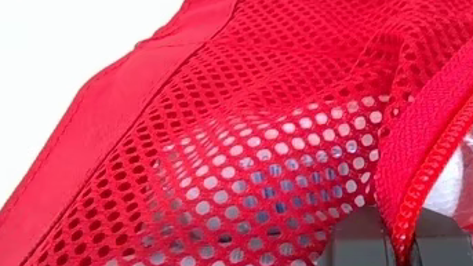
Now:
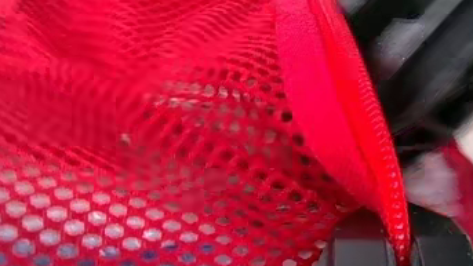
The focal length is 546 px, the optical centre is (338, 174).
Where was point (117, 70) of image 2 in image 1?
[302, 38]
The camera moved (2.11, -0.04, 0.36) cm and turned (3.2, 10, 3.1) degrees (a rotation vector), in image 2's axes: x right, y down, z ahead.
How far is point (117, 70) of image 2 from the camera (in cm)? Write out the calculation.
In image 1: (302, 38)
Lens distortion: small
Corrected for the turn = (302, 38) rotated by (-3.2, -10, -3.1) degrees = (199, 71)
Shift in x = 199 - 117 = 82 px
Pixels from centre = 199 - 338 = -139 px
Depth = (focal length * move right - pixels from centre * move ahead) / shift = (546 * 2.11 - (-139) * 0.36) / 82 = (1152.06 - (-50.04)) / 82 = 1202.1 / 82 = 14.7 cm
